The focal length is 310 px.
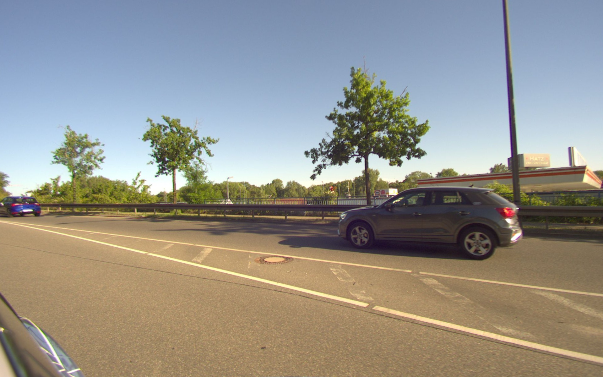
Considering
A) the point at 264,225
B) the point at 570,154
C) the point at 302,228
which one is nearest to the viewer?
the point at 302,228

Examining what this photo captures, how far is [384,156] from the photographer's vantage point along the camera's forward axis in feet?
42.9

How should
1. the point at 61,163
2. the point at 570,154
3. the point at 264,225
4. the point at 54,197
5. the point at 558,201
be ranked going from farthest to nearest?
the point at 54,197
the point at 61,163
the point at 570,154
the point at 264,225
the point at 558,201

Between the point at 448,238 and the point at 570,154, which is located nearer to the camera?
the point at 448,238

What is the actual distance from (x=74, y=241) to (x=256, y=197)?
12.7 meters

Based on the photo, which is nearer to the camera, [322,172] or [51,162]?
[322,172]

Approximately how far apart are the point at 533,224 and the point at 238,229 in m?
9.39

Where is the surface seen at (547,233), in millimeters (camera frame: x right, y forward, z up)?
(4635, 5791, -828)

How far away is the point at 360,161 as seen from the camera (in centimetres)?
1373

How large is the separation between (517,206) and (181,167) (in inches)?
848

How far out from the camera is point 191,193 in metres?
24.0

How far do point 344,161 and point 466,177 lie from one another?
451 inches

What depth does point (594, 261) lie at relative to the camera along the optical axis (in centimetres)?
593

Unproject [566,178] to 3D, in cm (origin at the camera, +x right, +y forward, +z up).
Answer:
(1501, 1745, 48)

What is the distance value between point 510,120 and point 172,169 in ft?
59.7

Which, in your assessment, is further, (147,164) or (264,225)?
(147,164)

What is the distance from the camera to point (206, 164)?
22.6 meters

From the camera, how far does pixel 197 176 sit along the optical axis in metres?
24.1

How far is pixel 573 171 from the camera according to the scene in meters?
17.1

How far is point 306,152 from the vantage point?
14461 millimetres

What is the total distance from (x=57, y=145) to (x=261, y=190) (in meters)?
17.0

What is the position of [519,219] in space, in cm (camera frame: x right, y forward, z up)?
(426, 600, -60)

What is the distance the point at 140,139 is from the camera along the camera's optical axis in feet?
57.9
